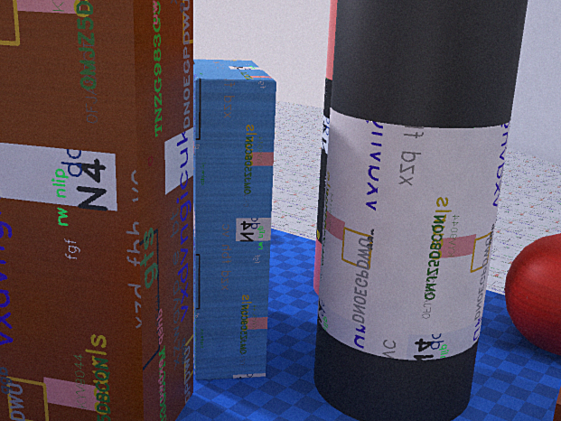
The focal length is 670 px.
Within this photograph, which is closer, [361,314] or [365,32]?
[365,32]

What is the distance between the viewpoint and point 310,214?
290.1cm

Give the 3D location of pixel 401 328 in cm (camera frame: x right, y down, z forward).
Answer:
(5.8, 5.7, 32.6)

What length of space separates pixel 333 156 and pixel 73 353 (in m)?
0.15

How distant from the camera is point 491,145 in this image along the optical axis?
12.09 inches

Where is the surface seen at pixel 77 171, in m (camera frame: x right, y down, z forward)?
(-0.081, -0.016, 0.270)

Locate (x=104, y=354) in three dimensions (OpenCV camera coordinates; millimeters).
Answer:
(-76, 63, 293)

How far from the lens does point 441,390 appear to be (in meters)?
0.34

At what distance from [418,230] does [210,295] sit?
12.0 cm

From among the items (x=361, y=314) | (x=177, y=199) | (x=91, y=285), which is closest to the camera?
(x=91, y=285)

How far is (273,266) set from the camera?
0.54 metres

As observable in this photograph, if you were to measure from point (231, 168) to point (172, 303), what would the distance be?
0.07 m

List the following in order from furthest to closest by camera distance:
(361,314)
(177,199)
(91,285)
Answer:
(361,314)
(177,199)
(91,285)

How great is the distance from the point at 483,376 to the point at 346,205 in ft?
0.49

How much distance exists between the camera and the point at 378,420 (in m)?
0.34

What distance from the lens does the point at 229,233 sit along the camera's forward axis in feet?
1.16

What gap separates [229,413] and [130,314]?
9.7 cm

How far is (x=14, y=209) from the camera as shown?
0.28m

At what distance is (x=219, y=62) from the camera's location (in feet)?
1.31

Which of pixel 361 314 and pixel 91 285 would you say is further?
pixel 361 314

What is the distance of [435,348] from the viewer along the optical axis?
1.083ft

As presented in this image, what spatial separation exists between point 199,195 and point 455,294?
5.36 inches
